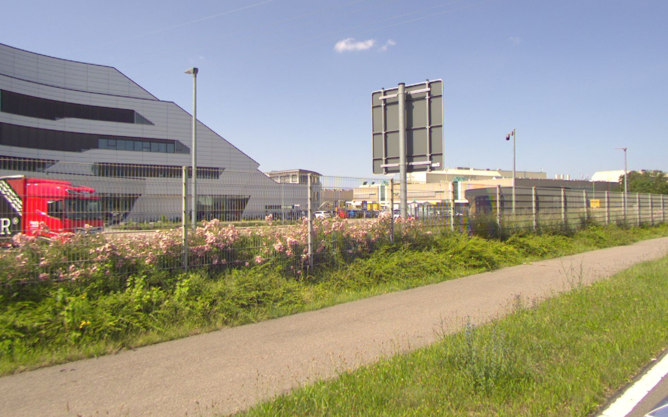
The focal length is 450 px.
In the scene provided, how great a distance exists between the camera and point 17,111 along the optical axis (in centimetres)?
5518

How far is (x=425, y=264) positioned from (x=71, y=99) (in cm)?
6665

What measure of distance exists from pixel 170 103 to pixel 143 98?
4.21 metres

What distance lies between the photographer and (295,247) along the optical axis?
813 cm

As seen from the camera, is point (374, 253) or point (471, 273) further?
point (471, 273)

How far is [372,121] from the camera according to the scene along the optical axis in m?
13.1

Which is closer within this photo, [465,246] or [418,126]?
[465,246]

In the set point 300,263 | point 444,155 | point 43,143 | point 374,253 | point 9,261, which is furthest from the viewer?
point 43,143

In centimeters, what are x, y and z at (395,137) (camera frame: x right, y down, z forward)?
(169, -189, 1268)

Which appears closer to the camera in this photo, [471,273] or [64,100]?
[471,273]

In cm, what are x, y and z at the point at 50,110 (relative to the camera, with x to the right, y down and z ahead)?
(-3910, -1293, 5896)

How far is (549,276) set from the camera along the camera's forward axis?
31.5 ft

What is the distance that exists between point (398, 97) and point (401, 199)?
3.61 meters

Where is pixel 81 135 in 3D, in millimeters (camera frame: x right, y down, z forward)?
(-36341, -10068, 62106)

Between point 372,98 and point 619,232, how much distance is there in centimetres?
1203

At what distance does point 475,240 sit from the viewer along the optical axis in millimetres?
10921

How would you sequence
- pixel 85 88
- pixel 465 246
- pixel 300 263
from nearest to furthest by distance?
pixel 300 263
pixel 465 246
pixel 85 88

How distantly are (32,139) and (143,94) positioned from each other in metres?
17.7

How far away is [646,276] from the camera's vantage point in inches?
336

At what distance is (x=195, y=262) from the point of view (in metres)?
6.78

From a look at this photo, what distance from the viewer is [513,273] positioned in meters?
9.91

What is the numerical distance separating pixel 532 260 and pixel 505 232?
141 cm

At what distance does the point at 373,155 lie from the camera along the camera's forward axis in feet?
42.2
